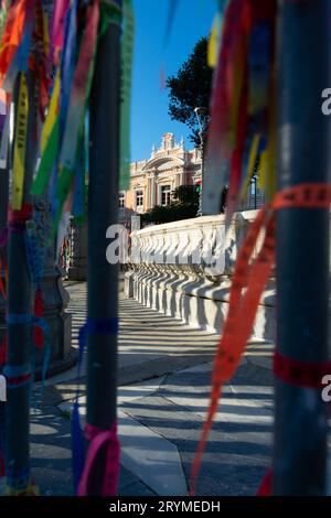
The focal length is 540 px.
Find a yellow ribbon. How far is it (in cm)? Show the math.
Location: (20, 144)
Endpoints: (15, 209), (23, 74)
Size in the image = √((23 − 15)² + (209 − 74)²) = 135 px
Actual size ≈ 17.0 cm
Depth = focal length × actual size ÷ size in the image = 540 × 17.0 ÷ 135 = 68.0 cm
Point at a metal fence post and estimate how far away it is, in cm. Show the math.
Location: (19, 330)
Endpoints: (9, 485), (29, 72)
Size in the image = √((29 − 9)² + (485 − 72)²) = 413 px
Actual size ≈ 52.9 cm
Depth = focal length × actual size ÷ size in the image = 540 × 52.9 ÷ 413 = 69.2 cm
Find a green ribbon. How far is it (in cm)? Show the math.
Location: (46, 162)
Endpoints: (36, 195), (57, 117)
Size in the image = √((57 − 36)² + (195 − 117)²) = 81 px
Actual size ≈ 9.1 cm
Depth = focal length × actual size ÷ size in the image = 540 × 9.1 ÷ 81 = 60.7 cm
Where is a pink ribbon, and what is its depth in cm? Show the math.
Location: (109, 460)
Endpoints: (99, 495), (103, 430)
Size in the image = √((103 − 99)² + (495 − 430)²) = 65 px
Actual size ≈ 7.0 cm
Depth = focal length × actual size ÷ size in the image = 540 × 7.0 ÷ 65 = 58.2 cm
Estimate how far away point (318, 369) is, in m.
0.46
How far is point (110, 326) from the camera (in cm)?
57.2
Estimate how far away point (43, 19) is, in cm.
68.7
